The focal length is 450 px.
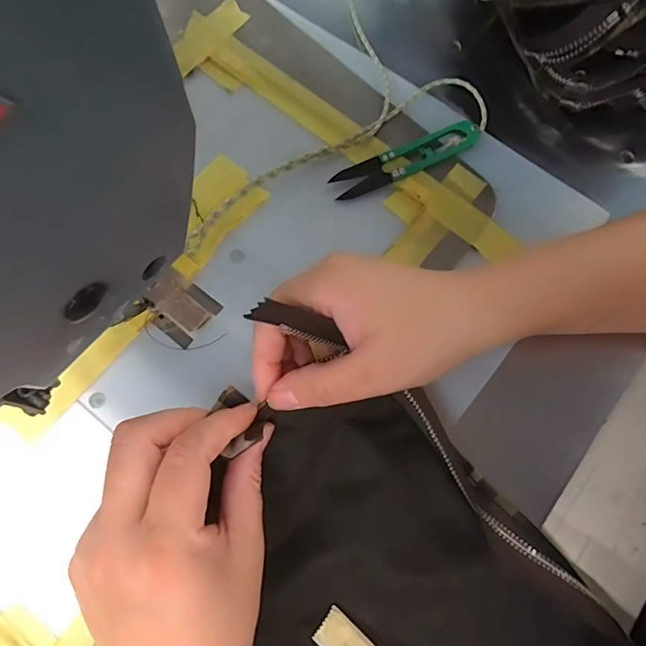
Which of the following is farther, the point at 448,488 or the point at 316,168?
the point at 316,168

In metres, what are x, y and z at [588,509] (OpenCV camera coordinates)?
(0.155, 0.109, 0.264)

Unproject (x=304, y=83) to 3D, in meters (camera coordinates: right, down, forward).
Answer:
(-0.013, -0.174, 0.330)

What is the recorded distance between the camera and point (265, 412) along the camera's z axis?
215 mm

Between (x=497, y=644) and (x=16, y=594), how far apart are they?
0.802 feet

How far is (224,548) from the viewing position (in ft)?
0.60

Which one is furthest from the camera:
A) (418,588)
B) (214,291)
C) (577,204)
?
(577,204)

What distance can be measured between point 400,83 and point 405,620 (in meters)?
0.33

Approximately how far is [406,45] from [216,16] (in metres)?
0.15

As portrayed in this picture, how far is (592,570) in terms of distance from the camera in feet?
0.83

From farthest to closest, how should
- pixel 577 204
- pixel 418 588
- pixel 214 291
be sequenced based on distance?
pixel 577 204 → pixel 214 291 → pixel 418 588

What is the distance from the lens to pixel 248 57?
0.33m

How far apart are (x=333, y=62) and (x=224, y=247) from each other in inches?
6.42

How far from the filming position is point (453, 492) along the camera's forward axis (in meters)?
0.24

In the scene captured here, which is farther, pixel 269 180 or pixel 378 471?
pixel 269 180

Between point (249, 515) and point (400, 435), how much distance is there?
90 mm

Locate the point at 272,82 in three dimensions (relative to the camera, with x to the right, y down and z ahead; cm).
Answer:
(-3.6, -17.2, 32.6)

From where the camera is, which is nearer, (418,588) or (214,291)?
(418,588)

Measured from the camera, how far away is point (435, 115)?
1.047 ft

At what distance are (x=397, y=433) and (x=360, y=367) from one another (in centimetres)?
6.6

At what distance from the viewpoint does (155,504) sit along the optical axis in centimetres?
16.6

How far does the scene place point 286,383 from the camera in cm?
20.9

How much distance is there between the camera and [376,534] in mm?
234
